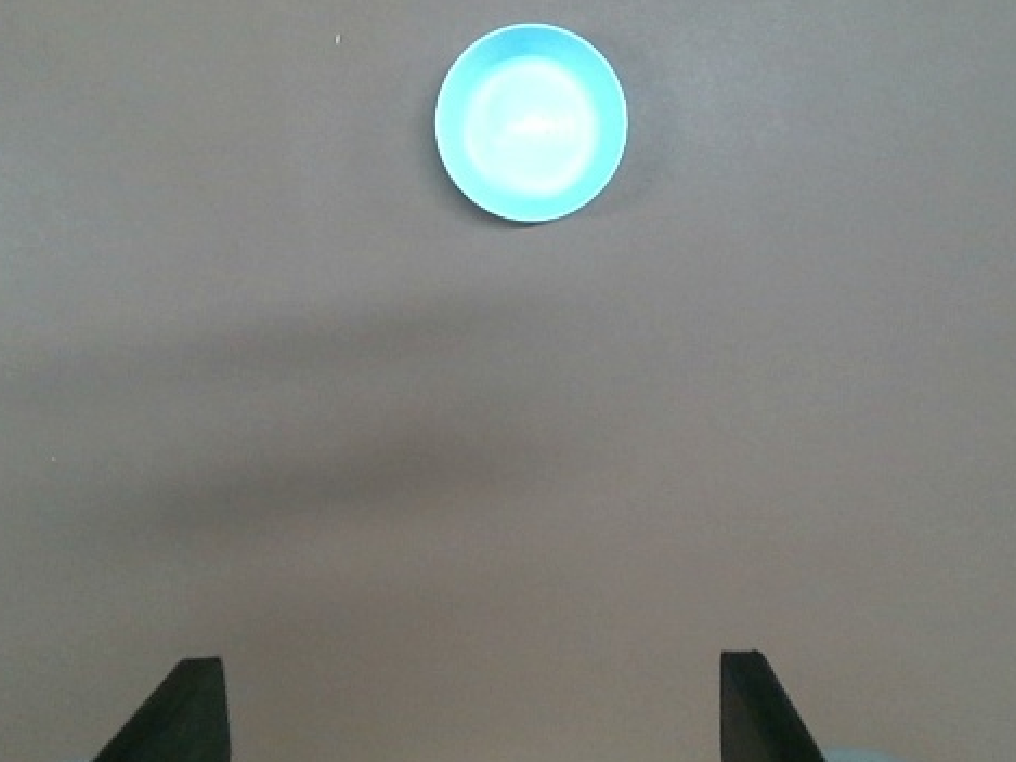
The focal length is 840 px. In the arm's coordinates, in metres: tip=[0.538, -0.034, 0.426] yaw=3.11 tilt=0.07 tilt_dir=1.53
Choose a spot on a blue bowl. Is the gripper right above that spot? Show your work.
Blue bowl: at (531, 100)
Where the gripper would land: (508, 335)
Gap right in the image ≈ 0.018 m
Gap up in the image ≈ 0.157 m
Image right, in the arm's axes = (cos(yaw), sin(yaw)) = (cos(3.11), sin(3.11)) = (-1.000, 0.032)
Image up, in the arm's axes = (-sin(yaw), cos(yaw)) = (-0.032, -1.000)
Move = gap right · image right + gap up · image up = 0.018 · (-1.000, 0.032) + 0.157 · (-0.032, -1.000) = (-0.023, -0.156) m
Target = tip + move = (0.538, -0.034) + (-0.023, -0.156) = (0.515, -0.190) m
Distance to move = √((-0.023)² + (-0.156)²) = 0.158 m
Lined up (within 0.02 m)? 0.158 ≥ 0.02, so no
